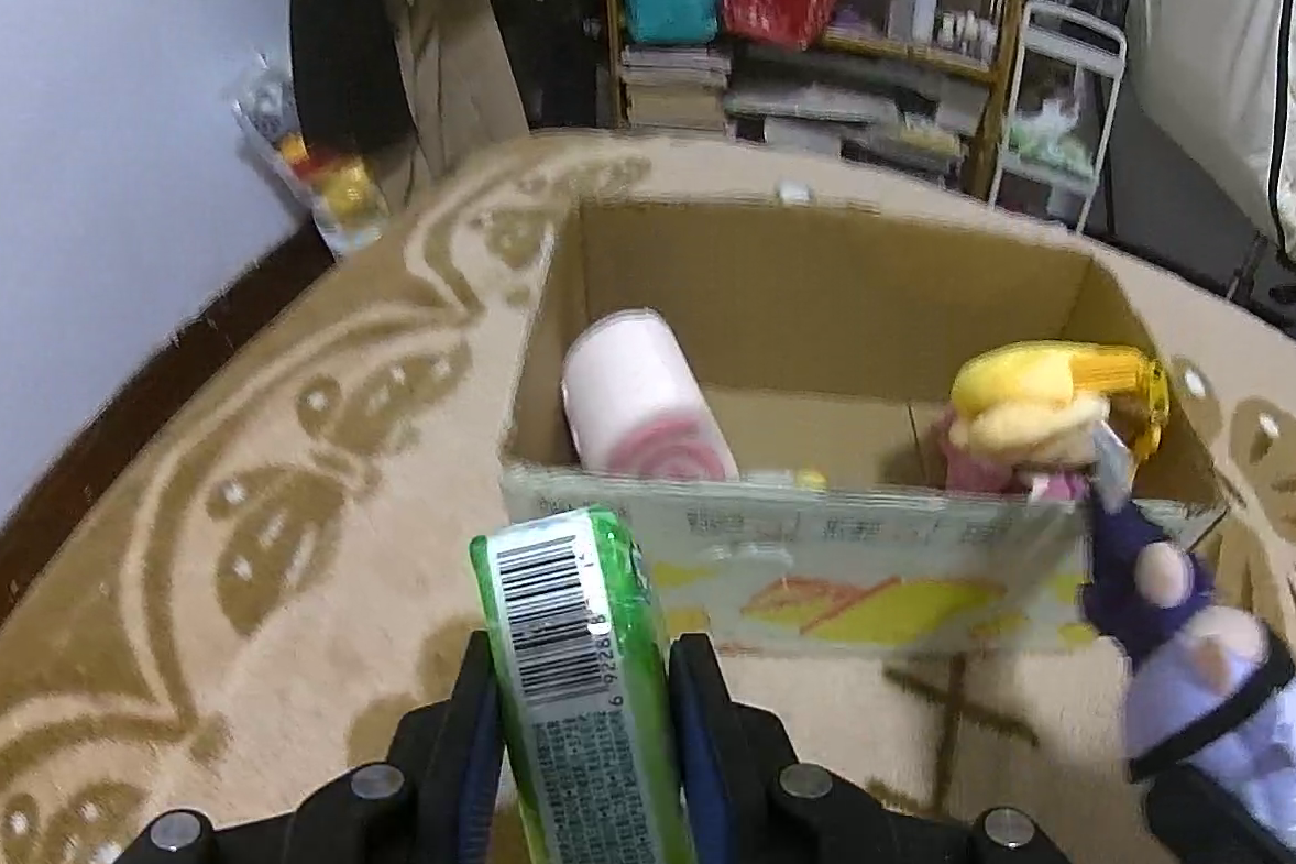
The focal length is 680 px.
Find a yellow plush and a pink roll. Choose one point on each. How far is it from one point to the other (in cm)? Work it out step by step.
Yellow plush: pixel (1041, 400), depth ≈ 18.2 cm
Pink roll: pixel (645, 400), depth ≈ 23.0 cm
Gap across the image ≈ 12.5 cm
Depth gap = 23.0 − 18.2 = 4.8 cm
Distance = √(gap across the image² + depth gap²) = √(12.5² + 4.8²) = 13.4 cm
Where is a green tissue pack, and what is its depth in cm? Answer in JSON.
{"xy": [584, 741], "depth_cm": 10.1}
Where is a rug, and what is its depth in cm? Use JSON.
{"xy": [106, 642], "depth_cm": 27.1}
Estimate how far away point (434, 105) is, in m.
1.035
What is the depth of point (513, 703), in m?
0.104
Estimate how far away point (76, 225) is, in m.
0.777
